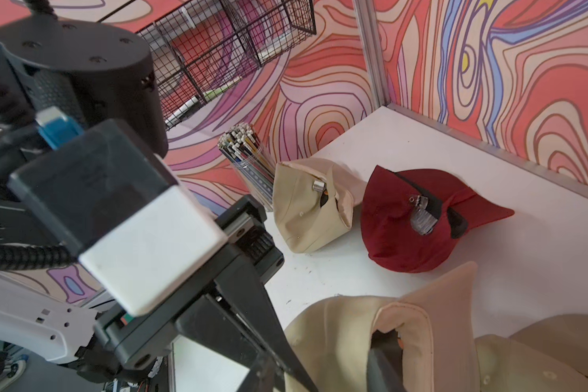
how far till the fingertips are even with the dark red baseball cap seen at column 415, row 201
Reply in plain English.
About 14.3 inches, forward only.
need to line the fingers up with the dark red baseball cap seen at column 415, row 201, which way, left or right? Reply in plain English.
Right for the dark red baseball cap seen at column 415, row 201.
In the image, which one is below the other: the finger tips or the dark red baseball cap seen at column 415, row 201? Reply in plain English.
In the image, the finger tips are below the dark red baseball cap seen at column 415, row 201.
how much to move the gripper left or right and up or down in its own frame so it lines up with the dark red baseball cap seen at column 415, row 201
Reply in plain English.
The in-plane displacement from the gripper axis to the dark red baseball cap seen at column 415, row 201 amounts to 6.3 inches to the right and 4.0 inches down.
